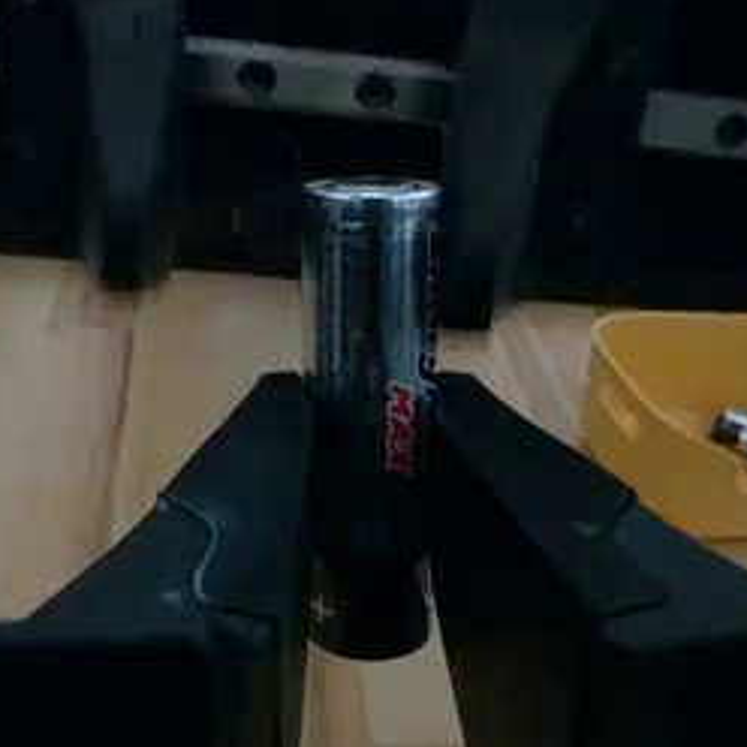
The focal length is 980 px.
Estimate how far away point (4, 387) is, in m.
0.466
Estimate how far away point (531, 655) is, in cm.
6.8
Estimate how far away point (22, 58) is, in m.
0.157
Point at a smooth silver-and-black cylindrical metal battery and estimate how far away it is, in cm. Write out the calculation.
Position in the image: (371, 353)
Opposite edges: (361, 658), (371, 179)
Size in pixels = sqrt((371 - 361)^2 + (658 - 179)^2) = 479 px
Physical size: about 5.0 cm
Depth = focal length * physical size / size in pixels = 980 * 5.0 / 479 = 10.2 cm
